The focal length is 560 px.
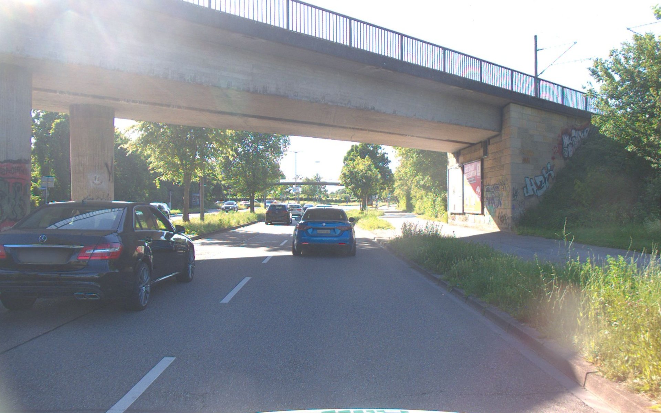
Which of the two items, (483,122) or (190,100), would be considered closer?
(190,100)

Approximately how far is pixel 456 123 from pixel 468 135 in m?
3.82

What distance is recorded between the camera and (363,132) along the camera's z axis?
2559 centimetres

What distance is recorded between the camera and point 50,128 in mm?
56753

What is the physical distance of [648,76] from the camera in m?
20.5

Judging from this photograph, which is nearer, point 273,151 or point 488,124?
point 488,124

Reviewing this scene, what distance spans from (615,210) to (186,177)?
23222 millimetres

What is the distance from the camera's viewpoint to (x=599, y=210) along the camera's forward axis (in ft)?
75.6

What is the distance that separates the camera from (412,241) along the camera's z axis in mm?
17255

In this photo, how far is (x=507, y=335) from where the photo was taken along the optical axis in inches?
259

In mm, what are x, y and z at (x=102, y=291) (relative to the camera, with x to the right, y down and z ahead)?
(-2667, 963, 6346)

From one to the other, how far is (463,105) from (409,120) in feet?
9.72

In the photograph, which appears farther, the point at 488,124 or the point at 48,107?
the point at 488,124

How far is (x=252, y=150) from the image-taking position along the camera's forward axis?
52.3 m

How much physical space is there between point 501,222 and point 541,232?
4.22 metres

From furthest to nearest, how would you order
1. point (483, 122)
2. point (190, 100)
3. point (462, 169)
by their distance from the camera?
point (462, 169)
point (483, 122)
point (190, 100)

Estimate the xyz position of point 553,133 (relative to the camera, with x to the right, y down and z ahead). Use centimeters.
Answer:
(1070, -327, 2731)

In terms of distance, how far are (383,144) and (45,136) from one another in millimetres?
42030

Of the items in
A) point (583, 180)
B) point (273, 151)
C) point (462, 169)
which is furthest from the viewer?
point (273, 151)

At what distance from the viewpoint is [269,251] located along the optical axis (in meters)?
18.0

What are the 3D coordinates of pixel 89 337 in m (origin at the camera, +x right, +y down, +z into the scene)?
(-2.77, 1.43, 6.25)

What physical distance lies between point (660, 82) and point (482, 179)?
929cm

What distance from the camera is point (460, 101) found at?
23296 mm
